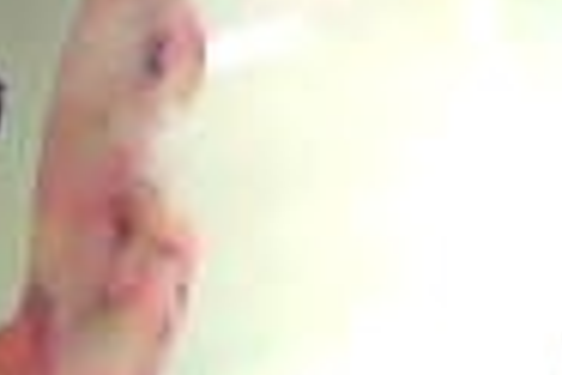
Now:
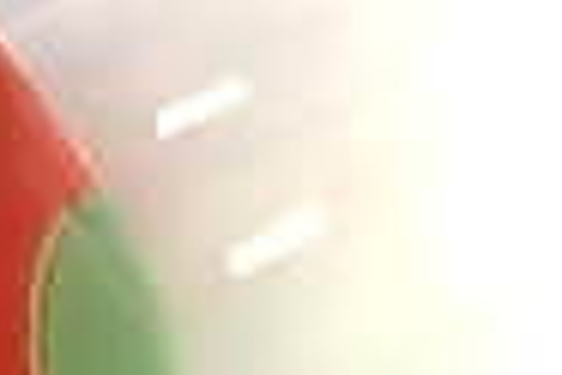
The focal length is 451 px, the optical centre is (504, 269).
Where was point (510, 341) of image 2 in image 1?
out of view
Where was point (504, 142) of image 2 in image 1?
out of view
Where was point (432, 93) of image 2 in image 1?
out of view
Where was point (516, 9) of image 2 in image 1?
out of view
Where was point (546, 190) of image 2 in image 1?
out of view
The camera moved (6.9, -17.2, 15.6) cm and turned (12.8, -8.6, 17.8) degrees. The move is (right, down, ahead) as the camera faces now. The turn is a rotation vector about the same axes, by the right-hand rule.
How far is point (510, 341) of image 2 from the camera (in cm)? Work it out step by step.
In image 1: out of view, so can't triangulate
Estimated depth: about 13.4 cm
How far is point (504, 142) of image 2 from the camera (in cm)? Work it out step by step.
In image 1: out of view, so can't triangulate
Estimated depth: about 14.3 cm
